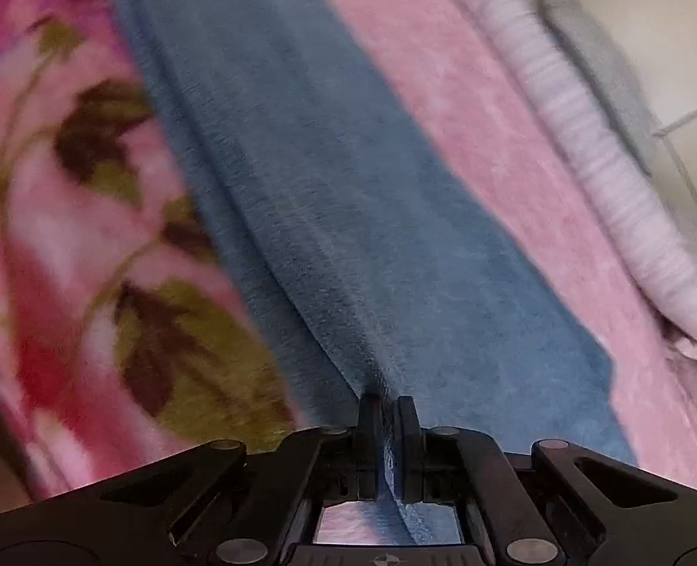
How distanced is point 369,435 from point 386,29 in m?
0.459

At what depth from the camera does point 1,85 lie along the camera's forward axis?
0.452 ft

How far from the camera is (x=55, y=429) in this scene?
113 millimetres

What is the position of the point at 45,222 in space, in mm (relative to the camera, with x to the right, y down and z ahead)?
(-96, -19, 135)

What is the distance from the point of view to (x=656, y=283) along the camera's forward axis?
0.777m

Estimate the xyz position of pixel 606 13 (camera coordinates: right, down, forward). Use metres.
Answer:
(1.117, -1.208, 1.757)

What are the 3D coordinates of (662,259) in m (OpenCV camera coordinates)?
(0.552, -0.044, 0.756)

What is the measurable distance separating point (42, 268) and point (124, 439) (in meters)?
0.056

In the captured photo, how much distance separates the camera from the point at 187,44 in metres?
0.200

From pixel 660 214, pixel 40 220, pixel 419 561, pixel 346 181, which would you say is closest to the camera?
pixel 419 561

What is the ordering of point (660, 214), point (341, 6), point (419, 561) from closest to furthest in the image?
point (419, 561) → point (341, 6) → point (660, 214)

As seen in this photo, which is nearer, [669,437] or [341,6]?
[341,6]

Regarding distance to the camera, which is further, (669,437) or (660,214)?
(660,214)

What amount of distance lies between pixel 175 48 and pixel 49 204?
3.81 inches

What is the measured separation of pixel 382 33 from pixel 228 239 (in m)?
0.354

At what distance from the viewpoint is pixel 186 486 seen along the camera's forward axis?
7.2 centimetres

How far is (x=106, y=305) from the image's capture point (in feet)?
0.459

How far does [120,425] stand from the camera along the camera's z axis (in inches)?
4.98

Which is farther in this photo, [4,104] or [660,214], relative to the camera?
[660,214]

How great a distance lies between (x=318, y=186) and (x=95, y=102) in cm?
10.4

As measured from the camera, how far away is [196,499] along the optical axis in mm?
69

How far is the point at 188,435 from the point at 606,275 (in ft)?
2.291

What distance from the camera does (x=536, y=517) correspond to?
62mm
